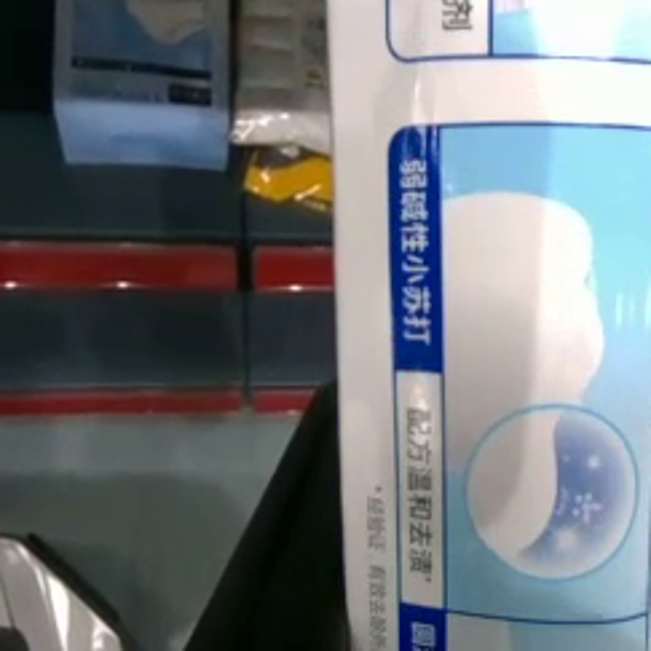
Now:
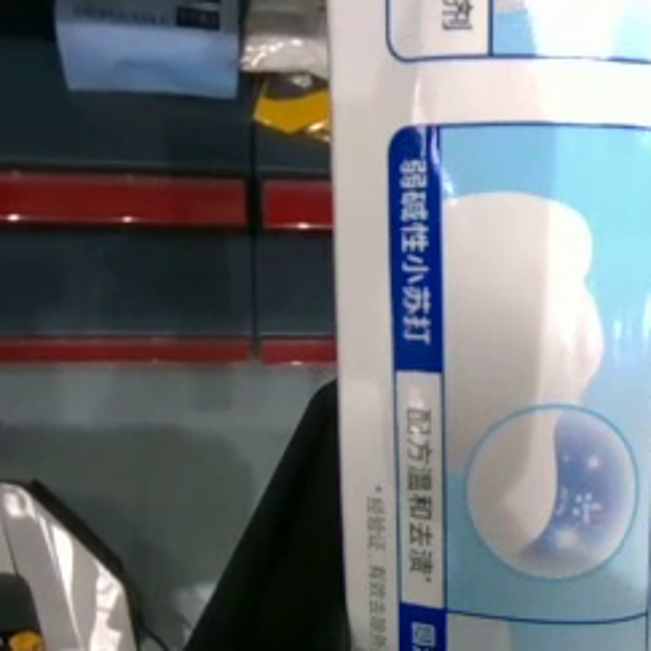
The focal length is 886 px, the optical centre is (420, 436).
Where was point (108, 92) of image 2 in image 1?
[103, 165]
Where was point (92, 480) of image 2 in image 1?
[88, 530]
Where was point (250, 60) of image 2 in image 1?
[240, 133]
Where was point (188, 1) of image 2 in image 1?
[181, 79]
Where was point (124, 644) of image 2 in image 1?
out of view
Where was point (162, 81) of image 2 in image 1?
[155, 155]
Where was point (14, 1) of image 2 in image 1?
[13, 80]
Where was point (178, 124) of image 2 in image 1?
[170, 194]
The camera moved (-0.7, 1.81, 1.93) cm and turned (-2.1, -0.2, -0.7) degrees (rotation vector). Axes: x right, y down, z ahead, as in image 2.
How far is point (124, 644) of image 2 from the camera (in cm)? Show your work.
Match in image 1: out of view, so can't triangulate
Depth ≈ 86.6 cm
